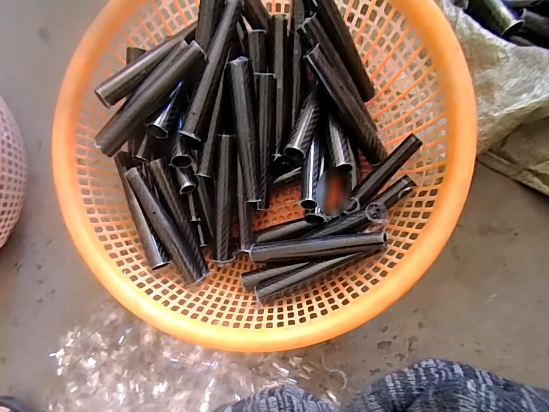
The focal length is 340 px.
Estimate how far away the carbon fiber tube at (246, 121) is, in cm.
37.9
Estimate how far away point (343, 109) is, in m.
0.37
